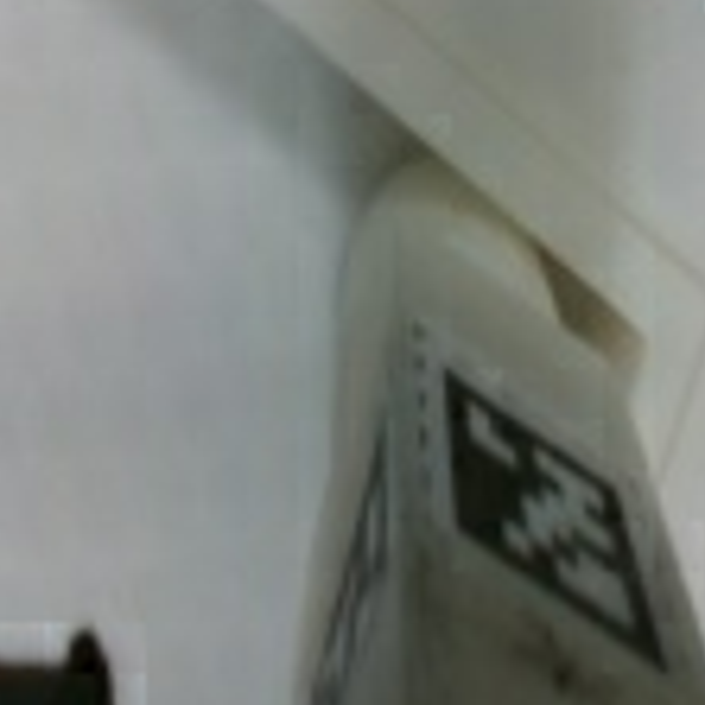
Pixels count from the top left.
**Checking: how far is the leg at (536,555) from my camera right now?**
8.5 cm

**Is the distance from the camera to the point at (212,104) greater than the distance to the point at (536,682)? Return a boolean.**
true

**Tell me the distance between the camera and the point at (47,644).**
16.7 cm

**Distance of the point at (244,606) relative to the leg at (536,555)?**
8.8 cm

